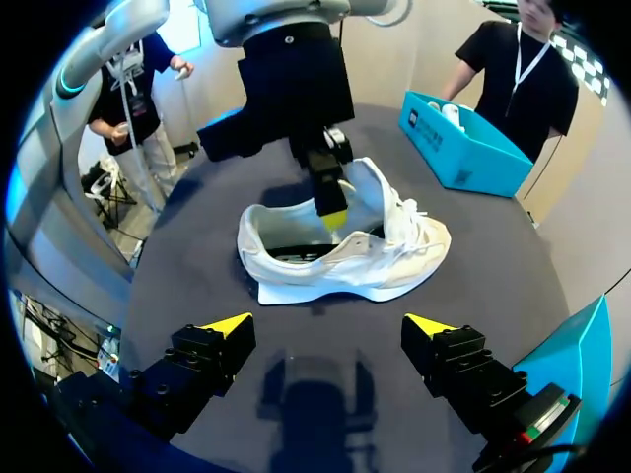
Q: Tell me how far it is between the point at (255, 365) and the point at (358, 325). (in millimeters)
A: 137mm
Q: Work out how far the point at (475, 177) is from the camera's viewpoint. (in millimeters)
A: 391mm
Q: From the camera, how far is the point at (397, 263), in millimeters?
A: 230mm
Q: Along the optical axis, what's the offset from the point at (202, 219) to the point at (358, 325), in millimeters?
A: -87mm
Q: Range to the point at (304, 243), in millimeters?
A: 268mm
